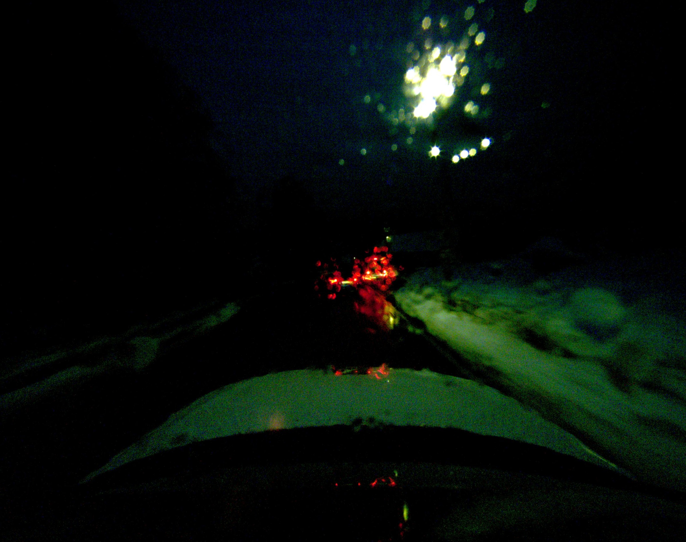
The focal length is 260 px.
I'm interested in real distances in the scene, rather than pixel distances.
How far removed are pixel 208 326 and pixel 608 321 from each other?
1044cm

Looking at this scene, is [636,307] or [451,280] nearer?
[636,307]

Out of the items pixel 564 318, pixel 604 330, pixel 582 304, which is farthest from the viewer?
pixel 582 304

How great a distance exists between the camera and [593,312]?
5.81 metres

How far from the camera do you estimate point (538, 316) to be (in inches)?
214

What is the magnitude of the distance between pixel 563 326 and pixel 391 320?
158 inches

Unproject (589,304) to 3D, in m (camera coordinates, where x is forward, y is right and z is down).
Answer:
(6.62, 6.23, 0.89)

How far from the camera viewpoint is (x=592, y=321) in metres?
5.20

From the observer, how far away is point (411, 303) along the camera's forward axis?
9738 mm

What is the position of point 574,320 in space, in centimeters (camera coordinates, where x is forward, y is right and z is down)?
(502, 443, 98)

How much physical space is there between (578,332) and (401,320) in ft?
12.6

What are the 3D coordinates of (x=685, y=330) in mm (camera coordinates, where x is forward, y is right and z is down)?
(4368, 5747, 1018)

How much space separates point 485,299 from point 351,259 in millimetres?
66141

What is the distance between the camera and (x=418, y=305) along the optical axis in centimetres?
899

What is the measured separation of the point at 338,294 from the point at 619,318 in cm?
1285

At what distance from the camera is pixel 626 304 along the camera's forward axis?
20.5 feet

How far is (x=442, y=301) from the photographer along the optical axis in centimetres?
888

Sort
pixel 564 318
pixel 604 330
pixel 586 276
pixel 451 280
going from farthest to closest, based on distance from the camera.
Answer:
1. pixel 451 280
2. pixel 586 276
3. pixel 564 318
4. pixel 604 330

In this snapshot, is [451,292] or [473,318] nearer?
[473,318]

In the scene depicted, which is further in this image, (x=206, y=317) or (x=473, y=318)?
(x=206, y=317)

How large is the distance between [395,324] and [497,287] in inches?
256

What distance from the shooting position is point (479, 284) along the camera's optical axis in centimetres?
1265

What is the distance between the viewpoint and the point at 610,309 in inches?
233
